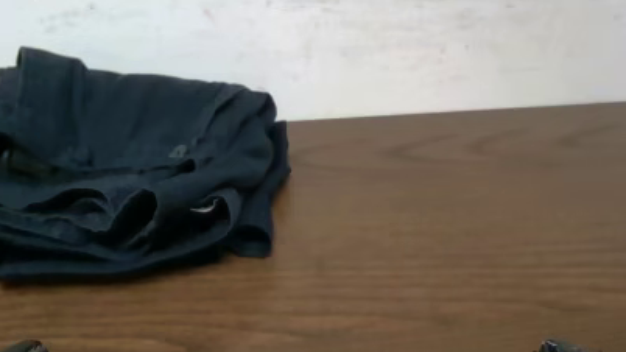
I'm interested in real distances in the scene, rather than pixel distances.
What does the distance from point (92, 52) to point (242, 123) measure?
0.228 m

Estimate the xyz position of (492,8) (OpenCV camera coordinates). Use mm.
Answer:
(206, -192, 593)

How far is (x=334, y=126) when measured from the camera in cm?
60.9

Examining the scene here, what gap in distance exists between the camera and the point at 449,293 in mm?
359

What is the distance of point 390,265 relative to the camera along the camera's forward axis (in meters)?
0.385

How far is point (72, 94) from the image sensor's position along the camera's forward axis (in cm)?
45.7

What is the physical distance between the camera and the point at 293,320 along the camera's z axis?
335mm

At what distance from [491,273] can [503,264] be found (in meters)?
0.016

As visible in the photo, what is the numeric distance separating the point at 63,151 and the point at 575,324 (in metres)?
0.409

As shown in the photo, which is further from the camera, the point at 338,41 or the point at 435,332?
the point at 338,41

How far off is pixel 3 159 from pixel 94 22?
0.716ft

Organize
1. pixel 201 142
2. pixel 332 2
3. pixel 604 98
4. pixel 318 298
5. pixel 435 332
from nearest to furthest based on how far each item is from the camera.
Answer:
pixel 435 332 → pixel 318 298 → pixel 201 142 → pixel 332 2 → pixel 604 98

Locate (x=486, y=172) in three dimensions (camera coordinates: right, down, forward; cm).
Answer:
(17.3, -0.4, 51.2)

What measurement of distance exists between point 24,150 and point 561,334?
411 millimetres

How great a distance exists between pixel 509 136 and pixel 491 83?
8.7 cm

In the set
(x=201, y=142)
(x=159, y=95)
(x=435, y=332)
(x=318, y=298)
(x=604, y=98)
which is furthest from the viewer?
(x=604, y=98)

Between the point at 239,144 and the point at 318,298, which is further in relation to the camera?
the point at 239,144

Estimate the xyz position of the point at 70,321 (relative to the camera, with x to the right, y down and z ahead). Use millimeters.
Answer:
(-164, 98, 332)

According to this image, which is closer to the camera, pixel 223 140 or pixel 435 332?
pixel 435 332

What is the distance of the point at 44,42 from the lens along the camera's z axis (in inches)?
21.35

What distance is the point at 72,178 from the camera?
1.304 feet

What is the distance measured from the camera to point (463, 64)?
24.43 inches

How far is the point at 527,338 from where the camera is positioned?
32.2 centimetres
